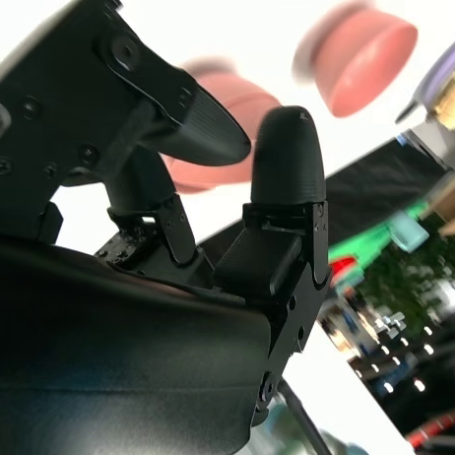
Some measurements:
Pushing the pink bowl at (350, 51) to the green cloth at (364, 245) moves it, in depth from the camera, farther
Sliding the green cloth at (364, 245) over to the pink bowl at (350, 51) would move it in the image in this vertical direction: up.
